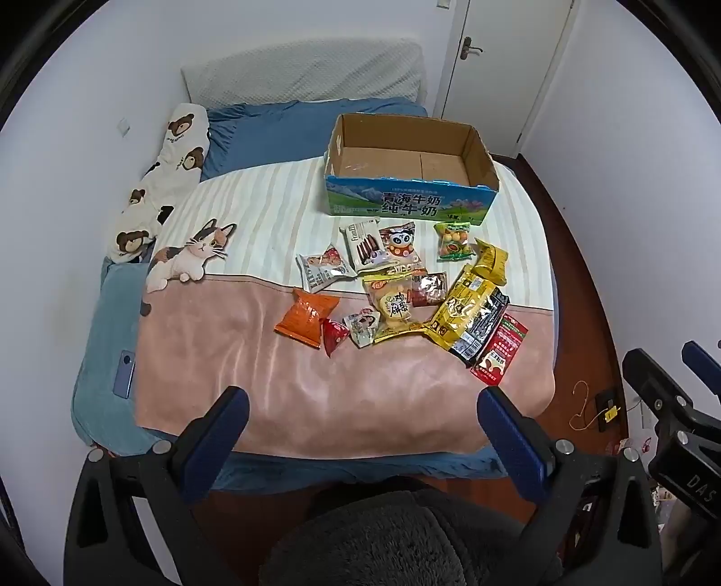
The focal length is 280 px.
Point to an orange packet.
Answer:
(307, 317)

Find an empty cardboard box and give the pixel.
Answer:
[408, 205]

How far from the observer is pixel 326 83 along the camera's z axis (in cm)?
108.7

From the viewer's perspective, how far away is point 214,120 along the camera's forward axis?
1016 millimetres

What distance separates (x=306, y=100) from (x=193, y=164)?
691mm

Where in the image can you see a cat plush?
[186,255]

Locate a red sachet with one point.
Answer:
(500,348)

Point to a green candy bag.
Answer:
(453, 242)

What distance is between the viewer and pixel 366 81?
1.110m

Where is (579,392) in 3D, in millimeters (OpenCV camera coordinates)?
(1014, 410, 947)

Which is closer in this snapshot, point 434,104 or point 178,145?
point 178,145

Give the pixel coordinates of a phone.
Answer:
(123,373)

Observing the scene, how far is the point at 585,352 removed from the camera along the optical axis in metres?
1.038

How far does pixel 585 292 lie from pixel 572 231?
0.444m

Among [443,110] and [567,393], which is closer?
[567,393]

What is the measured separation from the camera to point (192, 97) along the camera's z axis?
953mm

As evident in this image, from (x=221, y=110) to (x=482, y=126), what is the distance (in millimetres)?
1687

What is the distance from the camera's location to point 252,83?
1.003 m

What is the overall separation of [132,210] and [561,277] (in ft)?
6.730

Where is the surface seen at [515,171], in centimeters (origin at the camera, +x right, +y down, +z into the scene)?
(110.6, -96.1, 161.3)

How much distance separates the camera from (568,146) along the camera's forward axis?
3.775ft

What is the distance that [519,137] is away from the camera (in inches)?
62.56
